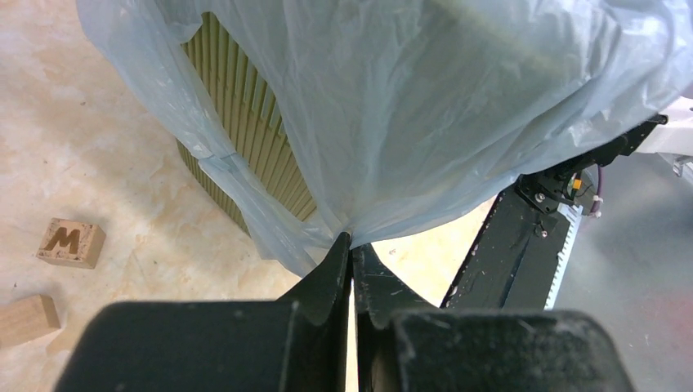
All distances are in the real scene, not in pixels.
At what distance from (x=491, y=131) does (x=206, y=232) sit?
290 millimetres

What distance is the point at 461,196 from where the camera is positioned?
10.6 centimetres

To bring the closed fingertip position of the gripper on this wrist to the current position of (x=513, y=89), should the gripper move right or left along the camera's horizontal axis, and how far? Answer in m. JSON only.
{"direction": "right", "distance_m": 0.039}

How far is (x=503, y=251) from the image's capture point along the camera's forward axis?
447 millimetres

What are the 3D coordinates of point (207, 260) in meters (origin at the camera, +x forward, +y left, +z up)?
(0.314, 0.130, -0.058)

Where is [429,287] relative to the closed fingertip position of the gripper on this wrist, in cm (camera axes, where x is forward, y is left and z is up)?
(24.2, -8.6, -8.2)

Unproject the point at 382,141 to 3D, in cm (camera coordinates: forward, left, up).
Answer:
(10.8, -0.9, 1.7)

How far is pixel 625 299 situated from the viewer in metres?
0.501

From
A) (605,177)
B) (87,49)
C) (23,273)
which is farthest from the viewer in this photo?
(605,177)

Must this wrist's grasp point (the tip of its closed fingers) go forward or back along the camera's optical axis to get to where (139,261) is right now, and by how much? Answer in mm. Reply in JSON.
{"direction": "forward", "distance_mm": 144}

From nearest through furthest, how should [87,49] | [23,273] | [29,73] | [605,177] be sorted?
[23,273] → [29,73] → [87,49] → [605,177]

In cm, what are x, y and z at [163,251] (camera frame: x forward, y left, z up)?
(30.3, 16.4, -4.8)

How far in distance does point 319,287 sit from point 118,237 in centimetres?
27.9

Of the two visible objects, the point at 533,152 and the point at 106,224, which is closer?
the point at 533,152

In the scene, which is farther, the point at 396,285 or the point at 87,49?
the point at 87,49

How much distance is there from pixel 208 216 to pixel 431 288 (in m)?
0.245

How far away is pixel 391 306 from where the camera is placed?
0.076 meters

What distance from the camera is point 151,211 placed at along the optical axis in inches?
12.24

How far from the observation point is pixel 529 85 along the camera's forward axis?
8.4 cm

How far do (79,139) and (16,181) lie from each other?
0.183 ft

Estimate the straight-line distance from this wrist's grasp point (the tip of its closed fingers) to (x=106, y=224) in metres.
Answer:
0.252

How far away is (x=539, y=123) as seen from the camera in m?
0.091

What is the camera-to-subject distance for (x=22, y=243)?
268mm

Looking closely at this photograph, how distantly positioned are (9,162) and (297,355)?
0.372 m

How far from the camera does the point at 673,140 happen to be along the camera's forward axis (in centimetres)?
41.6

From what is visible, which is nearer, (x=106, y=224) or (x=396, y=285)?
(x=396, y=285)

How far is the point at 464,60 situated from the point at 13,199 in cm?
35.3
